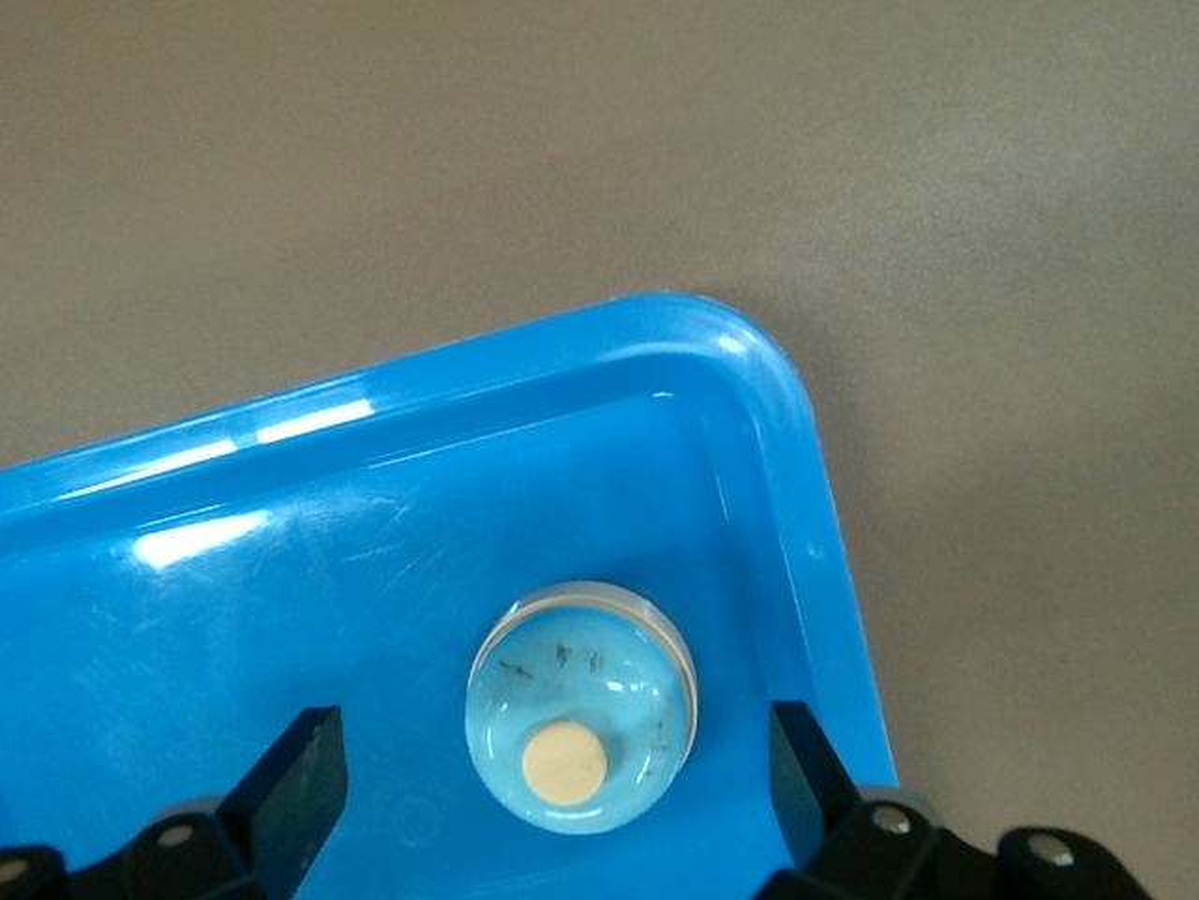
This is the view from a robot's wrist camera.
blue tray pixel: [375, 524]
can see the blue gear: nope
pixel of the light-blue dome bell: [581, 704]
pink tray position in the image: not in the image
